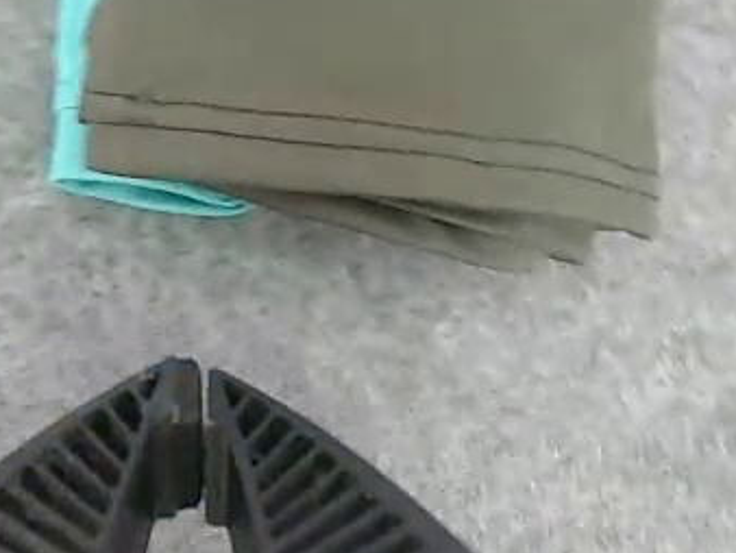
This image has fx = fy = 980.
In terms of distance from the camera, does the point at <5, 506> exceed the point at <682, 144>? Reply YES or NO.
NO.
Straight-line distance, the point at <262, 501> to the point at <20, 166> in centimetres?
17.2
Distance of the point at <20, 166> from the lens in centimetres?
25.1
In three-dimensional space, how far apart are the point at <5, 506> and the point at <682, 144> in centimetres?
27.0
